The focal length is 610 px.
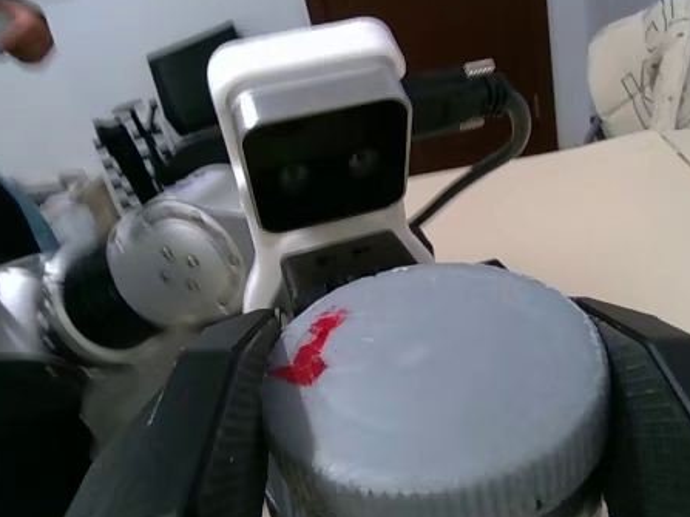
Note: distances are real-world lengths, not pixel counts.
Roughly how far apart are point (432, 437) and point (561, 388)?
0.68 inches

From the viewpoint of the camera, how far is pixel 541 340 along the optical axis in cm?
8.3

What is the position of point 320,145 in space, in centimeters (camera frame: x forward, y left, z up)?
(14.9, 0.6, 2.7)

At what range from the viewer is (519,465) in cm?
6.9

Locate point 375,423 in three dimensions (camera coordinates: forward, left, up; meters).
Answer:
(0.078, -0.004, -0.021)

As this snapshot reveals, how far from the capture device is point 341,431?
0.08 metres

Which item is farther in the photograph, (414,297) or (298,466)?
(414,297)

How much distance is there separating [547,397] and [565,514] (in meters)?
0.02

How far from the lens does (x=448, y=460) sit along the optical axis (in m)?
0.07

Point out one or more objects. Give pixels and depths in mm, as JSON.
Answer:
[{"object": "lid", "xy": [432, 394], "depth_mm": 80}]

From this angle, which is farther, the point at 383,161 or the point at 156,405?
the point at 383,161

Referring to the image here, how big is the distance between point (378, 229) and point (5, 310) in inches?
9.23

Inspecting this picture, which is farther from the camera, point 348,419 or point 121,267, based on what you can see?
point 121,267

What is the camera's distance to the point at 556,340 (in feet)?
0.27

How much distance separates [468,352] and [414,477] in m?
0.02

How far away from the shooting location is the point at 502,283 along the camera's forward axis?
9.8 centimetres

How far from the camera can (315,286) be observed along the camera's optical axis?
6.64 inches

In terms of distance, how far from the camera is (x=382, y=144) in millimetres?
155
